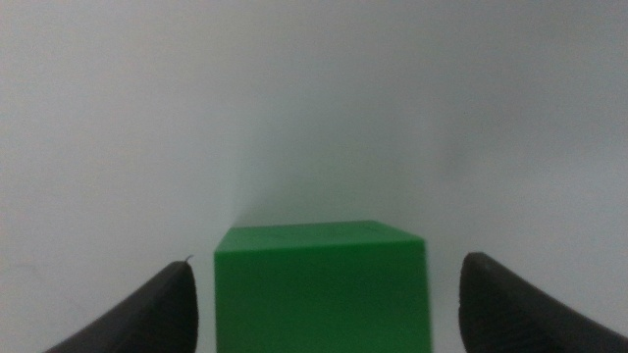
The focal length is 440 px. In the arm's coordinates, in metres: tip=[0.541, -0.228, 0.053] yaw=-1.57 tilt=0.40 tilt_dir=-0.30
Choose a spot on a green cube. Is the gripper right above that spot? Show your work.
Green cube: pixel (324, 287)
Where the gripper would land: (332, 285)
Offset right in the image: about -0.004 m
Offset up in the image: about 0.001 m
Image right, in the arm's axes = (cos(yaw), sin(yaw)) = (cos(-1.57), sin(-1.57)) = (0.001, -1.000)
Image up, in the arm's axes = (-sin(yaw), cos(yaw)) = (1.000, 0.001)
Move = offset right * image right + offset up * image up = -0.004 * (0.001, -1.000) + 0.001 * (1.000, 0.001) = (0.001, 0.004) m
New position = tip + move = (0.541, -0.228) + (0.001, 0.004) = (0.542, -0.224) m
Length of the move = sqrt(0.001^2 + 0.004^2) = 0.004 m
Lined up (within 0.02 m)? 0.004 < 0.02, so yes
